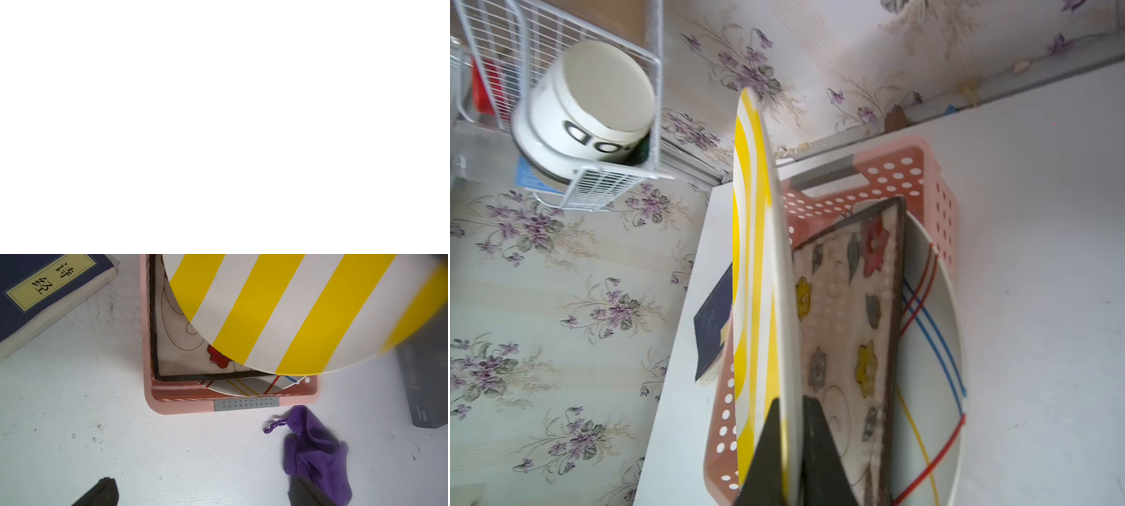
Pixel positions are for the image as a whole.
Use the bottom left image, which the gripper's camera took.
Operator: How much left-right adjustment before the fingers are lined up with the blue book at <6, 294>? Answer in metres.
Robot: Left by 0.211 m
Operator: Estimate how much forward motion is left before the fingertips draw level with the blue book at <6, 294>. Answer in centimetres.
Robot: 14.8 cm
